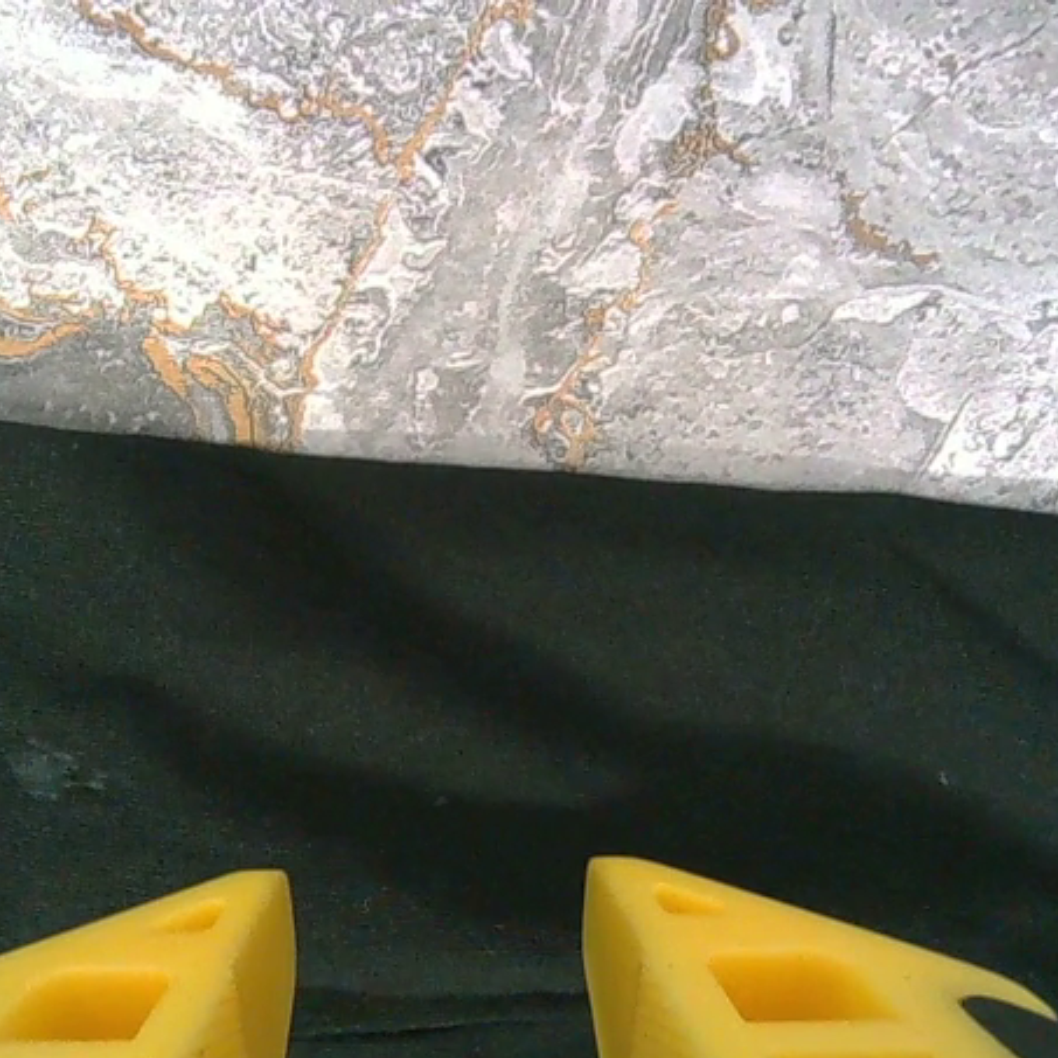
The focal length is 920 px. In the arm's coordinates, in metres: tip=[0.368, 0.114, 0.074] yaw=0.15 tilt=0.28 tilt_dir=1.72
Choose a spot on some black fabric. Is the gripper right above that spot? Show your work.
Black fabric: at (17, 683)
Going straight down, the gripper lands at: (435, 752)
Gap right in the image ≈ -0.060 m
Gap up in the image ≈ 0.013 m
Image right, in the arm's axes = (cos(yaw), sin(yaw)) = (cos(0.15), sin(0.15)) = (0.989, 0.149)
Image up, in the arm's axes = (-sin(yaw), cos(yaw)) = (-0.149, 0.989)
Move = gap right * image right + gap up * image up = -0.060 * (0.989, 0.149) + 0.013 * (-0.149, 0.989) = (-0.061, 0.004) m
New position = tip + move = (0.368, 0.114) + (-0.061, 0.004) = (0.307, 0.118) m
Distance to move = sqrt((-0.061)^2 + 0.004^2) = 0.061 m
Lined up (within 0.02 m)? 0.061 >= 0.02, so no
